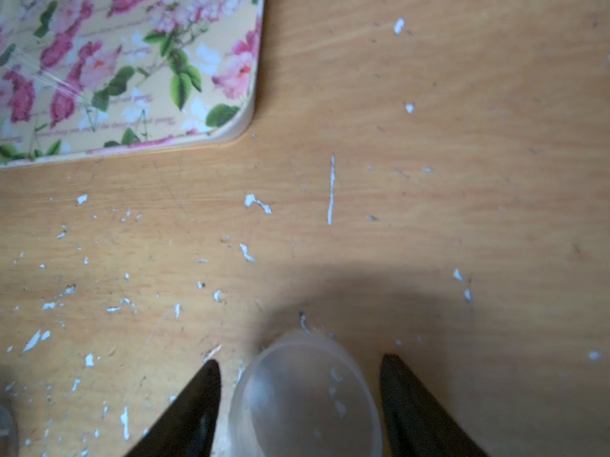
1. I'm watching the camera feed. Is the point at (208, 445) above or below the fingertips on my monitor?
In the 2D image, the point at (208, 445) is below the fingertips.
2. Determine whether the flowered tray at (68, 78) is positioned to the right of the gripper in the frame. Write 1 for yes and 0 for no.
0
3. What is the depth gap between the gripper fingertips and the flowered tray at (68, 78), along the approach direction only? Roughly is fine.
15 centimeters along the approach axis.
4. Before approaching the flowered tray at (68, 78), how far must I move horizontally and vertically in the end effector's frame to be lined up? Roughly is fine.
Move 17 centimeters left and 9 centimeters up.
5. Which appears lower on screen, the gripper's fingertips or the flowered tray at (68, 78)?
The gripper's fingertips are lower in the image.
